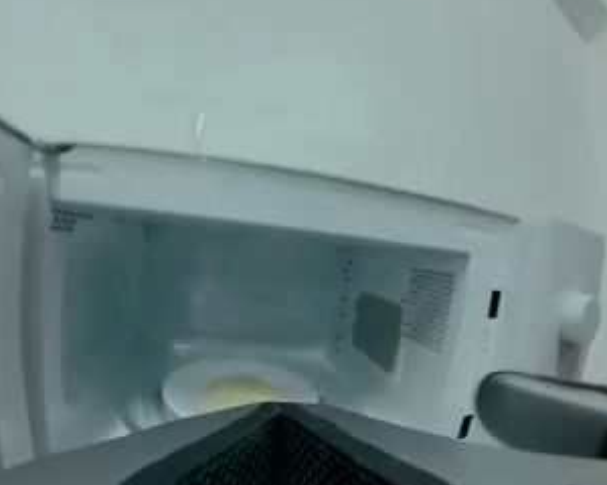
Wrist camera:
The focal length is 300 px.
Looking at point (x=229, y=251) and point (x=77, y=435), what sits nearer the lens is point (x=77, y=435).
Of the pair point (x=478, y=336) and point (x=419, y=332), the one farther out is point (x=419, y=332).
From where the picture was taken, point (x=440, y=41) is about 61.4 cm away.
Checking point (x=310, y=316) against point (x=79, y=401), the farther from the camera turns out to be point (x=310, y=316).
The Euclidean distance from point (x=79, y=401) to point (x=310, y=316) measures 32.2 cm.
The actual distance between point (x=77, y=435) and point (x=440, y=41) is close to 89.8 cm.
A string stretched from point (x=419, y=332) to point (x=229, y=251) would measure 27.0 cm.
